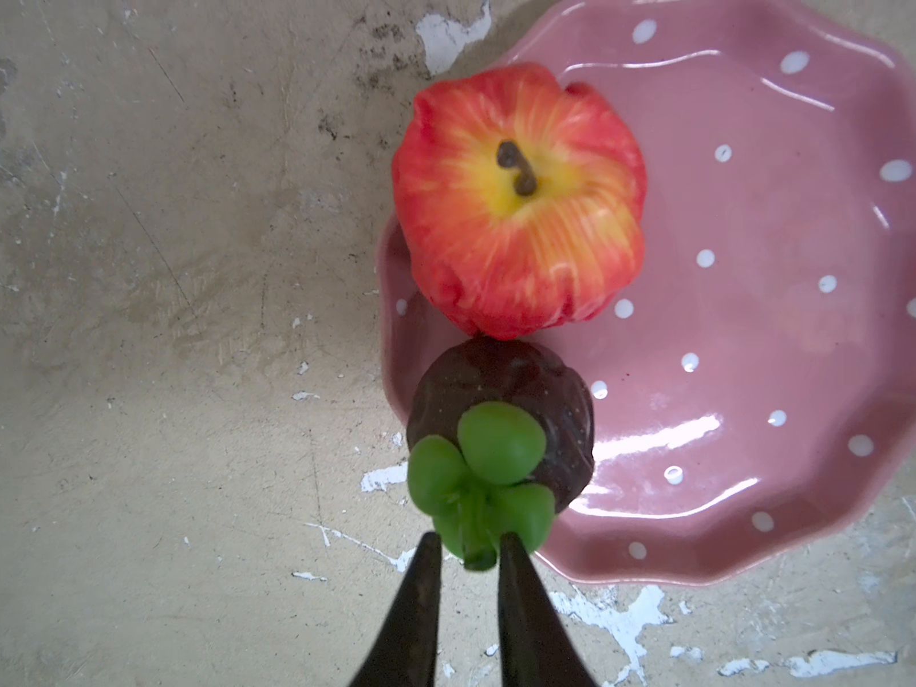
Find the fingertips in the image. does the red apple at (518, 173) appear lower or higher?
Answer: Higher
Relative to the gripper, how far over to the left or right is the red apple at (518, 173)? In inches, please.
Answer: Right: 0.4 inches
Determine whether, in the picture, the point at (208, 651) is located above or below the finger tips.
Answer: Below
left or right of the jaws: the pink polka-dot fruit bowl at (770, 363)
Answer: Right
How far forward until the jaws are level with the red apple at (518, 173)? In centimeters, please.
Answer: 2.8 centimeters
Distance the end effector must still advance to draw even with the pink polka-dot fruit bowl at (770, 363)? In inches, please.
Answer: 2.5 inches
